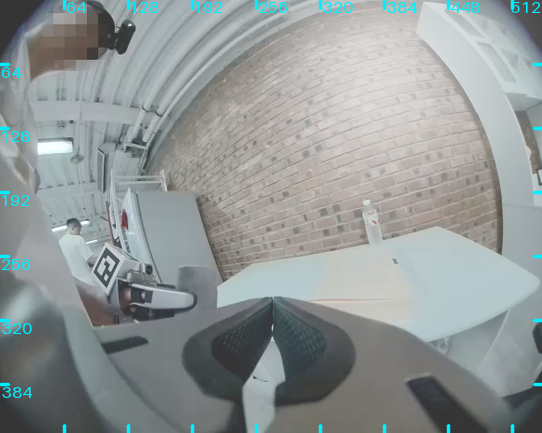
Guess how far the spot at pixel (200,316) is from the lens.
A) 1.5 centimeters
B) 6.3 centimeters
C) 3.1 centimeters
B)
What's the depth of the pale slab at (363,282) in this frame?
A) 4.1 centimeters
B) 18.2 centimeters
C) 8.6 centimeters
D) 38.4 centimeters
D)
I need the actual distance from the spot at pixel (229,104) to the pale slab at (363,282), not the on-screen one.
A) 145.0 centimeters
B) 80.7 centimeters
A)
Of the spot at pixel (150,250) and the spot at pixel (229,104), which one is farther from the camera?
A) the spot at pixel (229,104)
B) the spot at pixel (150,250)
A)
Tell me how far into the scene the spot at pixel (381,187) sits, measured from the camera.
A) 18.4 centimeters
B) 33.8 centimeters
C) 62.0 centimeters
C)
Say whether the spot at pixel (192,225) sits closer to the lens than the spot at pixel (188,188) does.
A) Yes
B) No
A)
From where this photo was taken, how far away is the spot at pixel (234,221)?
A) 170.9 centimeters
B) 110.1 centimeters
B)
